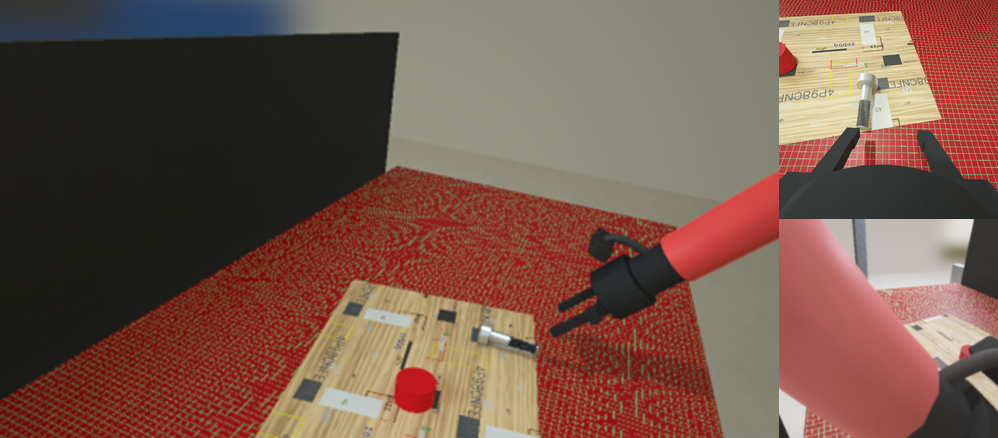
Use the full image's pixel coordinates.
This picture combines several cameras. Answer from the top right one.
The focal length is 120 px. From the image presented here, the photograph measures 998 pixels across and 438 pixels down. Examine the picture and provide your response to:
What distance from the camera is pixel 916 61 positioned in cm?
26.8

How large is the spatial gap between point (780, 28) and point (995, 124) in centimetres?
53.7

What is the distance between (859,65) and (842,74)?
4.3 centimetres

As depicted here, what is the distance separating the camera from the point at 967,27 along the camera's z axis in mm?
332

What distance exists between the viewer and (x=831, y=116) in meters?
0.206

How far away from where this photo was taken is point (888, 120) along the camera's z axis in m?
0.206

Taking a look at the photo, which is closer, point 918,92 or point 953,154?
point 953,154

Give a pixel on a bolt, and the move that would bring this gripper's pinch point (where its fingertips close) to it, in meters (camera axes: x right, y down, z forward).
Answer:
(865, 98), offset (-0.038, -0.046, 0.053)

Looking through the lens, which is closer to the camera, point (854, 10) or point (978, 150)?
point (978, 150)

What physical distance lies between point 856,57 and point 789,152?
22.0 cm

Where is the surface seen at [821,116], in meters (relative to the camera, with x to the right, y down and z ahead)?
(-0.119, 0.012, 0.205)

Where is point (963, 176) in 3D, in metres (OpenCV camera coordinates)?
(0.114, 0.102, 0.176)

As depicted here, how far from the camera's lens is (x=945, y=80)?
25.0 cm

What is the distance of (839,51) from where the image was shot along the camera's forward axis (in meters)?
0.273

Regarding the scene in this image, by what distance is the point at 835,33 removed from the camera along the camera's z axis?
298 millimetres

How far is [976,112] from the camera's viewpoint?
8.69 inches

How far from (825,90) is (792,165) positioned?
0.435ft

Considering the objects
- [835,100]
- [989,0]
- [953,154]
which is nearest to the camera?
[953,154]
